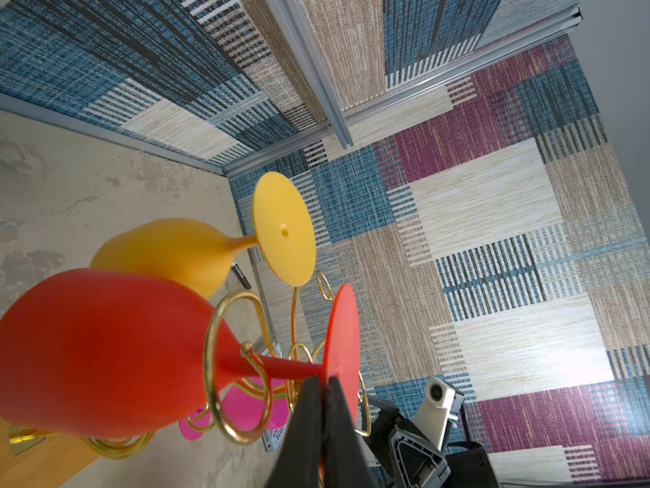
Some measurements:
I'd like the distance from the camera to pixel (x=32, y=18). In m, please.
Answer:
0.290
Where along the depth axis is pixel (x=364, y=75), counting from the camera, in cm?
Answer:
60.3
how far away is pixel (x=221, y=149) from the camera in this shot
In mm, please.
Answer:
724
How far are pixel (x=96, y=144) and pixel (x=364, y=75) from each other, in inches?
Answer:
20.9
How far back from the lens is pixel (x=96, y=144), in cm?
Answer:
44.2
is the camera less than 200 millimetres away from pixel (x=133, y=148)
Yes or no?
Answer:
No.
